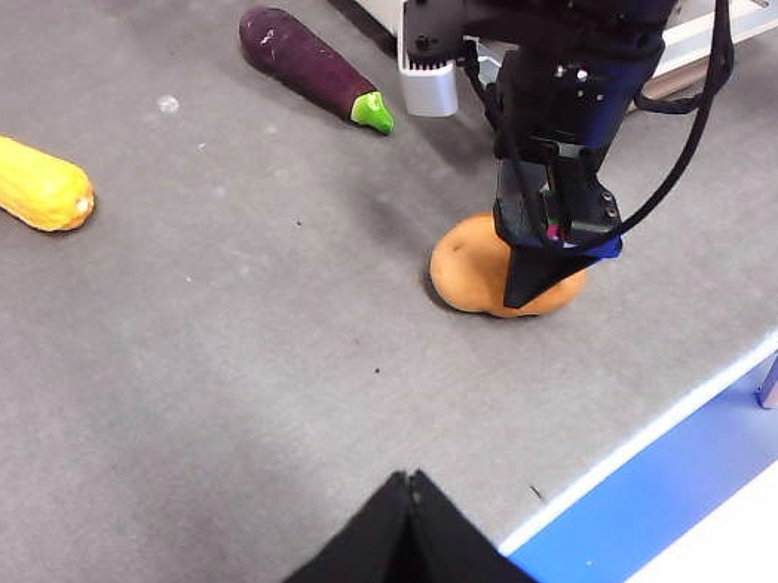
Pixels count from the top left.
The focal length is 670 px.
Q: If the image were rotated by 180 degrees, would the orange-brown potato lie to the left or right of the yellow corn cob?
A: Left.
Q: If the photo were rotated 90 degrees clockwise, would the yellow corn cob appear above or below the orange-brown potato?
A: Above.
